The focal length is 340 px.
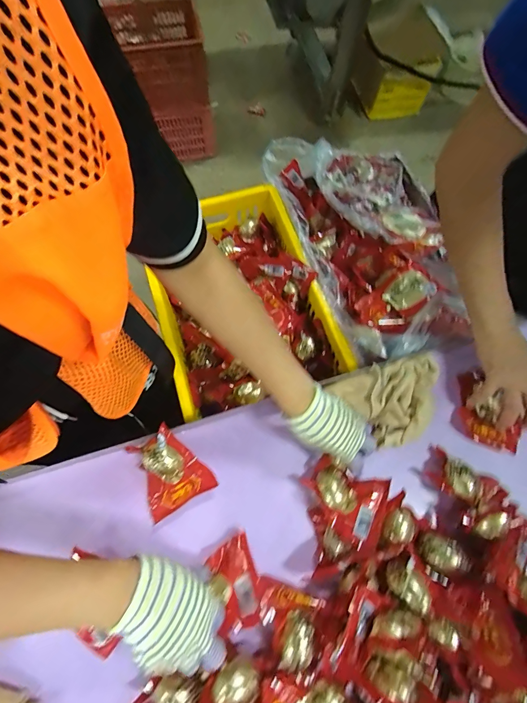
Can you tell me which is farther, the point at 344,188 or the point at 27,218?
the point at 344,188

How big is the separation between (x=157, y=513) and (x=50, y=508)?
145 millimetres

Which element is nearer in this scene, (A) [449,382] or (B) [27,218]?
(B) [27,218]

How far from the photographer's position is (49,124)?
0.154 m

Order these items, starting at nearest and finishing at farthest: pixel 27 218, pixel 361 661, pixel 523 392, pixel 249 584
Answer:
pixel 27 218 → pixel 361 661 → pixel 249 584 → pixel 523 392

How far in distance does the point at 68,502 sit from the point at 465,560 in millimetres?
530

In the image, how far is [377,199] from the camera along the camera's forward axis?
2.264 feet

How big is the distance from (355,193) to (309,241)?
15.5 cm

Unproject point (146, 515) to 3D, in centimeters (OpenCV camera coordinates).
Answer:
(-16.2, 22.8, 46.5)

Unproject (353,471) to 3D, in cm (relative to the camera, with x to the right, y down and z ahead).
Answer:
(12.7, 16.9, 47.1)

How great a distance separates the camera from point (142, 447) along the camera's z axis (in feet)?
1.524

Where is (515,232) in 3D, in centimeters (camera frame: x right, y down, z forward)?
(42.0, -19.8, 56.0)

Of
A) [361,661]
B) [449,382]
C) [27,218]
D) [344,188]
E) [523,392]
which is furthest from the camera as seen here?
[344,188]

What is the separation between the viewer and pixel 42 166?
163mm

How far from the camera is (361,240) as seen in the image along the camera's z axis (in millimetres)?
670

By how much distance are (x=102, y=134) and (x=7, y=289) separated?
10.2cm

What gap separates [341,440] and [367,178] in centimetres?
57.4

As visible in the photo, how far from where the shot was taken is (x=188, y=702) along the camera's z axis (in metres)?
0.368

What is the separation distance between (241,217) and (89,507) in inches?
24.17

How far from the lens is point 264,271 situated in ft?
2.157

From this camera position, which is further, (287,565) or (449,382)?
(449,382)

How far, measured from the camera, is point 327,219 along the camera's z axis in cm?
67.9

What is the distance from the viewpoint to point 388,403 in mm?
507
